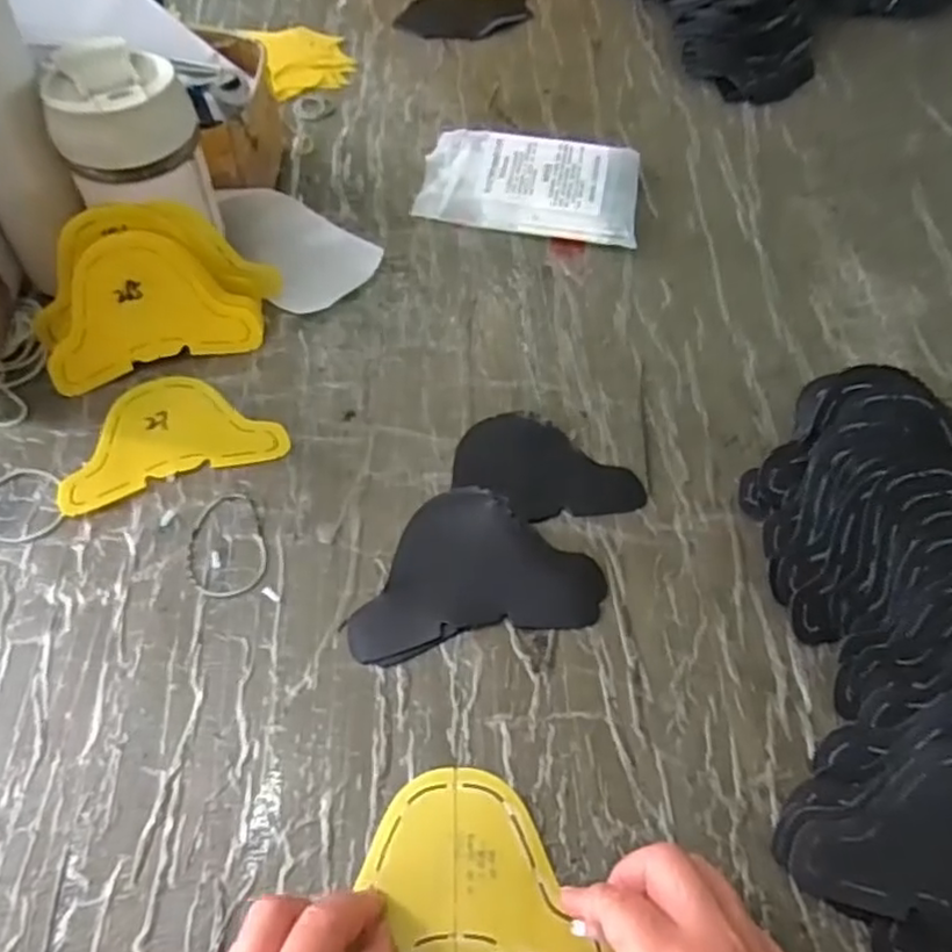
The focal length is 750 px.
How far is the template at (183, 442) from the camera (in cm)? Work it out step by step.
Endpoints: (56, 497), (286, 430)
Physical size ≈ 15.8 cm
Size in pixels = sqrt((286 - 56)^2 + (497 - 430)^2) = 240 px
Depth = focal length * physical size / size in pixels = 750 * 15.8 / 240 = 49.4 cm
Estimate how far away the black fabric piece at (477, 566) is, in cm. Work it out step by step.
Endpoints: (346, 623), (603, 572)
Physical size ≈ 15.4 cm
Size in pixels = sqrt((603 - 346)^2 + (623 - 572)^2) = 262 px
Depth = focal length * physical size / size in pixels = 750 * 15.4 / 262 = 44.1 cm
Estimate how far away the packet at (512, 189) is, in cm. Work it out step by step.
Endpoints: (424, 170), (637, 199)
Physical size ≈ 17.8 cm
Size in pixels = sqrt((637 - 424)^2 + (199 - 170)^2) = 215 px
Depth = focal length * physical size / size in pixels = 750 * 17.8 / 215 = 62.1 cm
